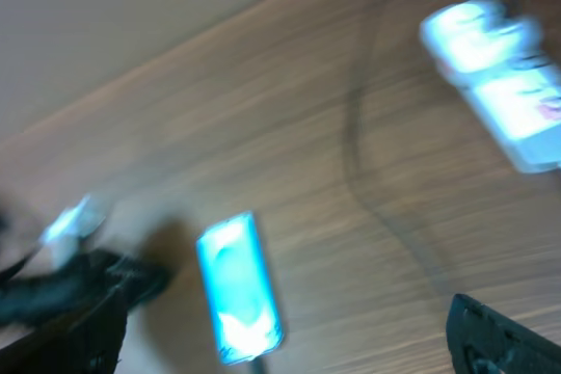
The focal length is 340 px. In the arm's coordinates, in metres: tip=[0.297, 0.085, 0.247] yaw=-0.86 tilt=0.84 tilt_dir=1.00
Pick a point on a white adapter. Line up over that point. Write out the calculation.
White adapter: at (546, 128)
Spot straight below the gripper: (368, 313)
Gap right in the image ≈ 0.175 m
Gap up in the image ≈ 0.159 m
Image right, in the arm's axes = (cos(yaw), sin(yaw)) = (cos(-0.86), sin(-0.86)) = (0.652, -0.758)
Image up, in the arm's axes = (-sin(yaw), cos(yaw)) = (0.758, 0.652)
Move = gap right * image right + gap up * image up = 0.175 * (0.652, -0.758) + 0.159 * (0.758, 0.652) = (0.235, -0.029) m
Target = tip + move = (0.297, 0.085) + (0.235, -0.029) = (0.532, 0.056) m
Length of the move = sqrt(0.235^2 + (-0.029)^2) = 0.237 m
Lined up before the move (within 0.02 m)? 0.237 >= 0.02, so no
